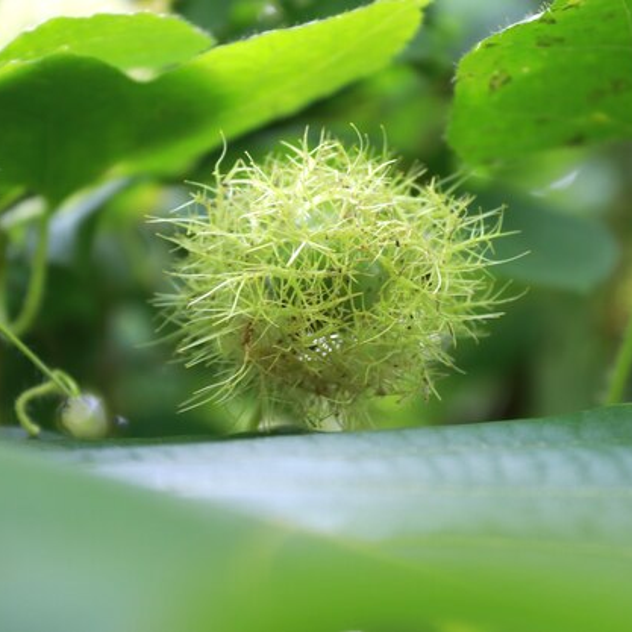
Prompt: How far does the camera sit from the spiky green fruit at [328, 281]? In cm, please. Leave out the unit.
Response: 20.4

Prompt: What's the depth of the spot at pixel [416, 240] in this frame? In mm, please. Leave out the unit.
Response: 207

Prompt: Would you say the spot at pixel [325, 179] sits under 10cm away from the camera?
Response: No.

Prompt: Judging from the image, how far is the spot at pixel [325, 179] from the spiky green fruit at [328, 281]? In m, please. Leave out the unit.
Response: 0.013

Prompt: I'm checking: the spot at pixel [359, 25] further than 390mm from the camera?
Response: No.

